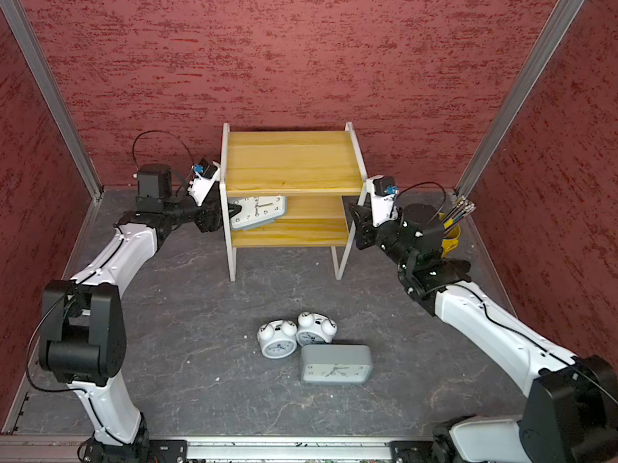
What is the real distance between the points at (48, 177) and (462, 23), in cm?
107.5
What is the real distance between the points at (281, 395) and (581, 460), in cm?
53.3
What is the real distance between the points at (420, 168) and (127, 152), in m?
0.910
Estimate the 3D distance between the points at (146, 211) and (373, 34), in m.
0.647
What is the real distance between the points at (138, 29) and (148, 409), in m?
0.845
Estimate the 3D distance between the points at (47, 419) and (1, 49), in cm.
79.4
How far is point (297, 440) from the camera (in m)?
0.788
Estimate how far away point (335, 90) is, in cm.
99.3
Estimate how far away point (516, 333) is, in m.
0.494
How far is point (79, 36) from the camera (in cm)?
89.6
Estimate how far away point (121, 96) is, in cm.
101.5
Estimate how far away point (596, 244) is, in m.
0.776
